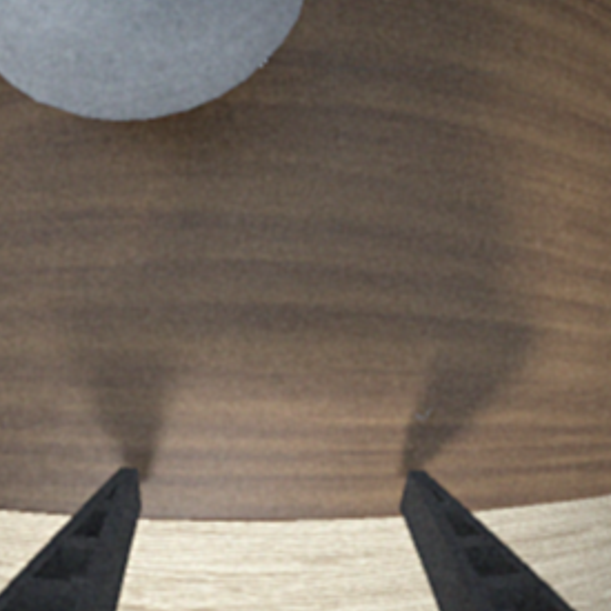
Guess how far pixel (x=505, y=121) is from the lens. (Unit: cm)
12.2 centimetres.
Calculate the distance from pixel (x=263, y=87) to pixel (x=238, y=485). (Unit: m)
0.102 metres.
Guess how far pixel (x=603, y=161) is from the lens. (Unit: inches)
5.1 inches.
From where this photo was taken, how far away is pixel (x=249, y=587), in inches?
40.6 inches.
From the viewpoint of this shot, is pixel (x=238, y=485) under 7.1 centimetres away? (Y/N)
N.
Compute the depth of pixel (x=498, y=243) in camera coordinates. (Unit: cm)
12.2 centimetres.
